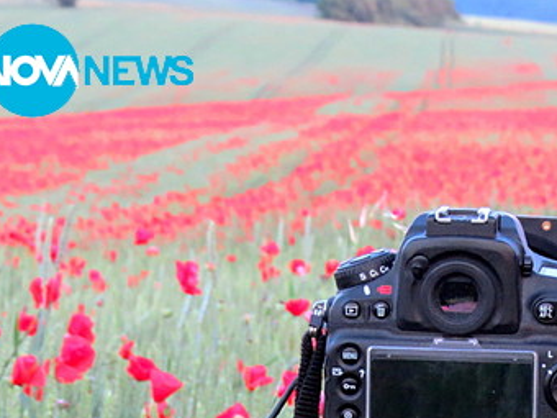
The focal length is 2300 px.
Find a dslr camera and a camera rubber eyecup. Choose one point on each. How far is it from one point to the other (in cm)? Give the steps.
Dslr camera: at (500, 376), depth ≈ 91.8 cm
Camera rubber eyecup: at (457, 295), depth ≈ 93.7 cm
Offset across the image ≈ 3.7 cm
Depth offset = 93.7 - 91.8 = 1.9 cm
Straight-line distance = √(offset across the image² + depth offset²) = √(3.7² + 1.9²) = 4.2 cm
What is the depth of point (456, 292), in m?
0.936
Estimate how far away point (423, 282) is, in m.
0.931
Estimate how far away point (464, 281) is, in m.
0.933
